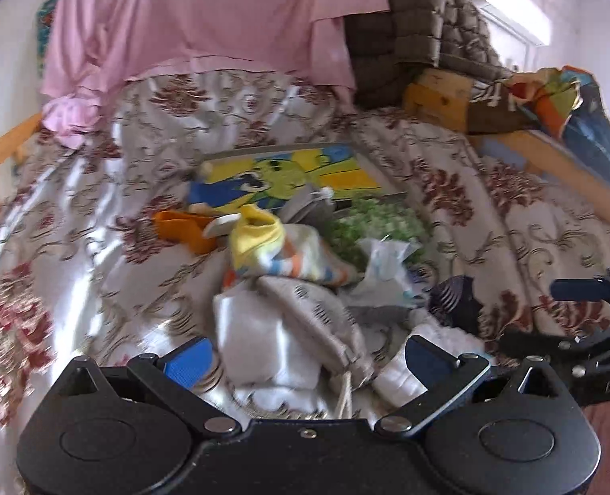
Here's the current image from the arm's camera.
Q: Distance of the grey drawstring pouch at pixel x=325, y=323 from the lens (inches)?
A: 11.2in
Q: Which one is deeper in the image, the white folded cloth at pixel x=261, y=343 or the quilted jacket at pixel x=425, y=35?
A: the quilted jacket
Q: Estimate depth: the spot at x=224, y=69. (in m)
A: 0.735m
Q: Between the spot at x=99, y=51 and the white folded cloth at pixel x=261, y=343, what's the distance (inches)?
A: 45.2in
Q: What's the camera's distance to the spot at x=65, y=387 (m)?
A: 0.060m
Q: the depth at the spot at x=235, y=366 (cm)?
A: 24.5cm
